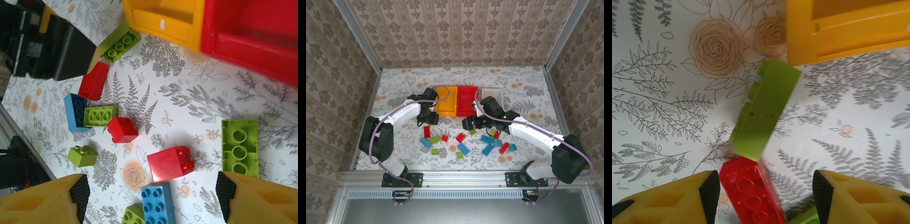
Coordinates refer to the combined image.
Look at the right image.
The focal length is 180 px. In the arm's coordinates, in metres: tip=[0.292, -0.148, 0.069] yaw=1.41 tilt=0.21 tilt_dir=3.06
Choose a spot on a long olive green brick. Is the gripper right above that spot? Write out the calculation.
Long olive green brick: at (766, 109)
Going straight down, the gripper lands at: (766, 156)
Error right in the picture ≈ 0.000 m
Error up in the picture ≈ 0.031 m
Picture right, in the arm's axes = (cos(yaw), sin(yaw)) = (cos(1.41), sin(1.41)) = (0.160, 0.987)
Picture up, in the arm's axes = (-sin(yaw), cos(yaw)) = (-0.987, 0.160)
Move = error right × picture right + error up × picture up = 0.000 × (0.160, 0.987) + 0.031 × (-0.987, 0.160) = (-0.031, 0.005) m
New position = tip + move = (0.292, -0.148) + (-0.031, 0.005) = (0.261, -0.143) m
Distance to move = √((-0.031)² + 0.005²) = 0.031 m
Lined up (within 0.02 m)? 0.031 ≥ 0.02, so no
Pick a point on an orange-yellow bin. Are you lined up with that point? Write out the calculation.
Orange-yellow bin: at (845, 38)
Going straight down, the gripper lands at: (766, 156)
Error right in the picture ≈ 0.040 m
Error up in the picture ≈ 0.069 m
Picture right, in the arm's axes = (cos(yaw), sin(yaw)) = (cos(1.41), sin(1.41)) = (0.160, 0.987)
Picture up, in the arm's axes = (-sin(yaw), cos(yaw)) = (-0.987, 0.160)
Move = error right × picture right + error up × picture up = 0.040 × (0.160, 0.987) + 0.069 × (-0.987, 0.160) = (-0.062, 0.051) m
New position = tip + move = (0.292, -0.148) + (-0.062, 0.051) = (0.230, -0.097) m
Distance to move = √((-0.062)² + 0.051²) = 0.080 m
Lined up (within 0.02 m)? 0.080 ≥ 0.02, so no
